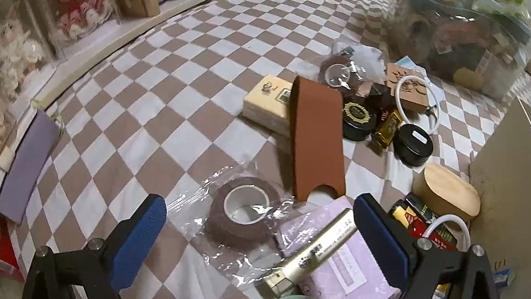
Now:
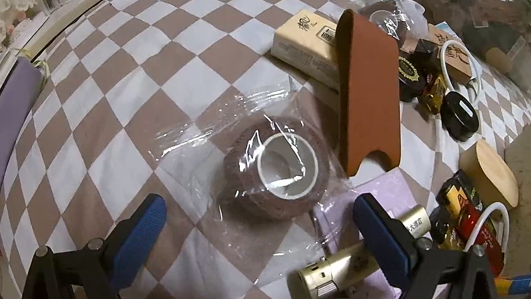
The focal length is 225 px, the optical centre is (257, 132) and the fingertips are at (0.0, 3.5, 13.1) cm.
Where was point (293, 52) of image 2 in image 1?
[258, 114]
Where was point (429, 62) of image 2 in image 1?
[382, 102]
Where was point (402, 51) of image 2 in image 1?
[358, 96]
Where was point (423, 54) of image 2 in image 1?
[375, 96]
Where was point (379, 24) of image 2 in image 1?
[331, 79]
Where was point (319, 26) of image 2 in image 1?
[279, 89]
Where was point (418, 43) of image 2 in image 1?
[371, 86]
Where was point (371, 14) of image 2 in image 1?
[327, 68]
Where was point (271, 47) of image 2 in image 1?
[242, 110]
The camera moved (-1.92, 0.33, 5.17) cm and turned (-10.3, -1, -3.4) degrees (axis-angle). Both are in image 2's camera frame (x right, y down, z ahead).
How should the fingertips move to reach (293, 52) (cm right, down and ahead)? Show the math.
Same point in image 1: (258, 114)
Lens distortion: small
With the camera's turn undone = (258, 114) rotated by (10.3, 1, 3.4) degrees = (264, 72)
Shift in x = 264 - 293 = -29 px
Pixels from centre = 264 - 257 = 7 px
Depth = (focal length * move right - pixels from centre * move ahead) / shift = (225 * (-1.92) - 7 * 5.17) / (-29) = (-432 - 36.19) / (-29) = -468.19 / (-29) = 16.1 cm
Right of the camera: about 2.7 cm
Down from the camera: about -6.0 cm
Offset = (right, down, depth) - fingertips = (2.7, -6.0, 16.1) - (0.0, 3.5, 13.1) = (2.7, -9.5, 3.0) cm
If I closed now, would that point be between the fingertips? no
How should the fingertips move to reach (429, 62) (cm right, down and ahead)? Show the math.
Same point in image 1: (382, 102)
Lens distortion: too large to triangulate
Depth: about 16.7 cm
Right of the camera: about 17.1 cm
Down from the camera: about -6.9 cm
Offset = (right, down, depth) - fingertips = (17.1, -6.9, 16.7) - (0.0, 3.5, 13.1) = (17.1, -10.4, 3.6) cm
If I closed now, would that point be between the fingertips? no
